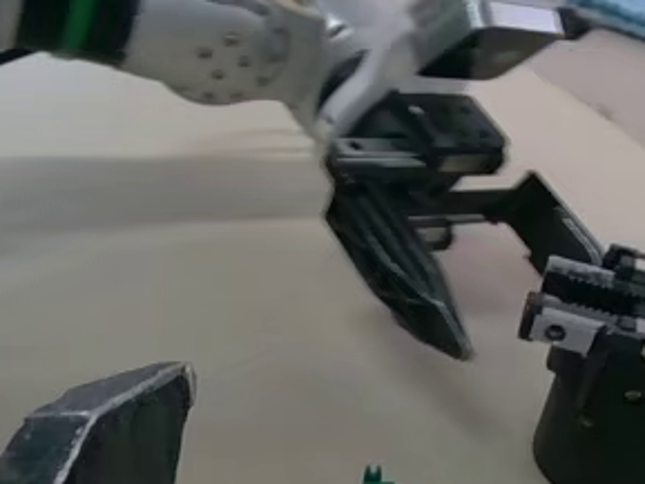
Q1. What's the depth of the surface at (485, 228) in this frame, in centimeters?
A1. 40.9

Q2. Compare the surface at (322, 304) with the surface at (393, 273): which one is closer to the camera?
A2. surface at (393, 273)

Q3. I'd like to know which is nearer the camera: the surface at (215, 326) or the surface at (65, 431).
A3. surface at (65, 431)

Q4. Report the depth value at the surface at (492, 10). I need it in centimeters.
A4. 28.5

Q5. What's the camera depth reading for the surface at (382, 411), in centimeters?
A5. 28.5

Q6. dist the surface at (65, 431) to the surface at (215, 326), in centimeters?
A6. 24.0

